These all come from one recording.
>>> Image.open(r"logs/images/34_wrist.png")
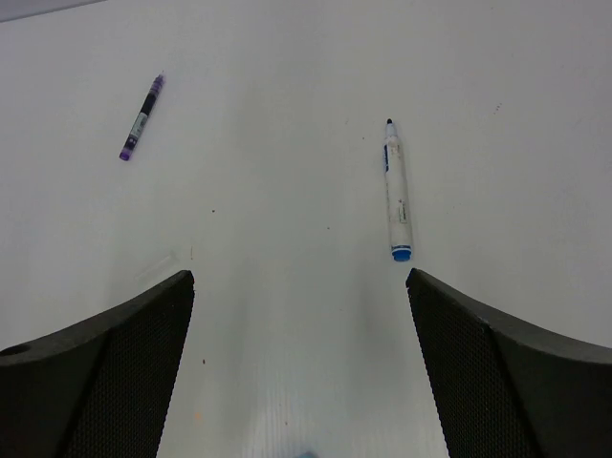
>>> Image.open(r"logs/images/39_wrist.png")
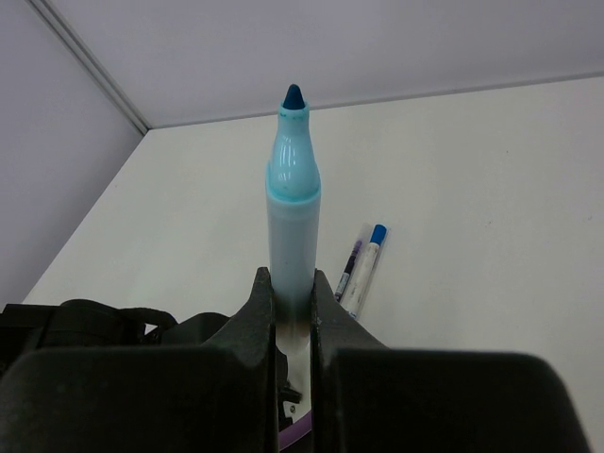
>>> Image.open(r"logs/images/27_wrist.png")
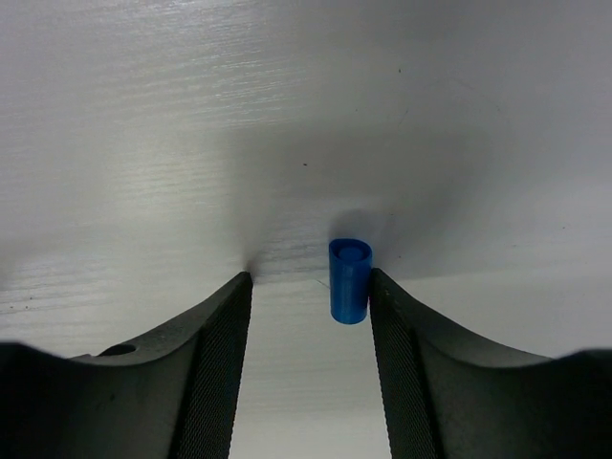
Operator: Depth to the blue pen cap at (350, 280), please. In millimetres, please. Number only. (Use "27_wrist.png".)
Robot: 135
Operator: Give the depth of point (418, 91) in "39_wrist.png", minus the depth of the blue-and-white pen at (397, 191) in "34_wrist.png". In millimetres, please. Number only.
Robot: 362
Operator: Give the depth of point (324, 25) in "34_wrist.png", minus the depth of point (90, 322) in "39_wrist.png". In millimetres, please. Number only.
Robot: 207
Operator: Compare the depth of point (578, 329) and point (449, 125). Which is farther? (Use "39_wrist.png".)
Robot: point (449, 125)
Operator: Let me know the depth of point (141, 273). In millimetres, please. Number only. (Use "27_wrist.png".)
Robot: 152
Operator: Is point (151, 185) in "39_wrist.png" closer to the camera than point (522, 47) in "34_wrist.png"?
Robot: No
